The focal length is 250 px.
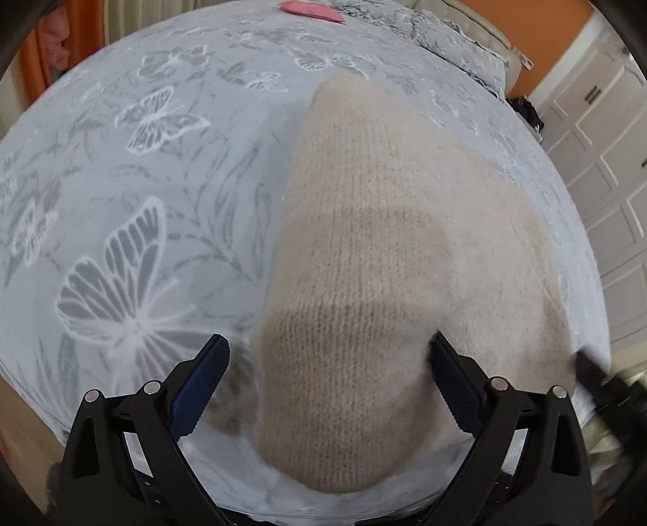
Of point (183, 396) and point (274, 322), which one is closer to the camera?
point (183, 396)

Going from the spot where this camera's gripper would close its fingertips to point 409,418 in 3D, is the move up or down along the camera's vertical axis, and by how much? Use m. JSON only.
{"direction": "down", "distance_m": 0.034}

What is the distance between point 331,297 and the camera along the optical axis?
86 millimetres

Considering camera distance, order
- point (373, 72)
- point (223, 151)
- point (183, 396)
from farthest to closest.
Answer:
point (373, 72) > point (223, 151) > point (183, 396)

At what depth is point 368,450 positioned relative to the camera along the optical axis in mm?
77

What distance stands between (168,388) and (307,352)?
5.2 cm

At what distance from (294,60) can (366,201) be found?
1.169 ft

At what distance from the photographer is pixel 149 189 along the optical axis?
14.6 cm

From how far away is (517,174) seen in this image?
1.270ft

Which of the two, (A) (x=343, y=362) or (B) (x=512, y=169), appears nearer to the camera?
(A) (x=343, y=362)

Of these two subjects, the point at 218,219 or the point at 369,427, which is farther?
the point at 218,219

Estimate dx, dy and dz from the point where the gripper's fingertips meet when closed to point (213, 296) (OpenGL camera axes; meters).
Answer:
(-0.062, 0.015, -0.003)

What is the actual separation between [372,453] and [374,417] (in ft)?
0.058

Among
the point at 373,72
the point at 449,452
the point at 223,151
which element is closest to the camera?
the point at 449,452

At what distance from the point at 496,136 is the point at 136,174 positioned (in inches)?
27.82

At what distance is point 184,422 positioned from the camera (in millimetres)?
62

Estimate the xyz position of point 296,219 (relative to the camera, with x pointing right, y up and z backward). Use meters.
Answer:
(-0.012, 0.020, -0.114)

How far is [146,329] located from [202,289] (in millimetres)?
43

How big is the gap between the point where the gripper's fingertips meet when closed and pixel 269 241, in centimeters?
6.6

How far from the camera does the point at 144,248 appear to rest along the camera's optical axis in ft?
0.426

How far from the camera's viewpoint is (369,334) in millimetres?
84

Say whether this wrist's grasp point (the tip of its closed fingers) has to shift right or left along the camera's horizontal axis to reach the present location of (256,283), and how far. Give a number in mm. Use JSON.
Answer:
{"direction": "left", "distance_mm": 39}

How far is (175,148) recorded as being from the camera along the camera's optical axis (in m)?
0.167

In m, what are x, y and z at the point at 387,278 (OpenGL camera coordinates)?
(0.024, -0.006, -0.091)

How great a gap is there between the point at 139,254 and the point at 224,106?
0.173 metres

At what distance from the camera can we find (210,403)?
0.107 meters

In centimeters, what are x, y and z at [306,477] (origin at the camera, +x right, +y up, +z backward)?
(-0.6, -8.7, -7.3)
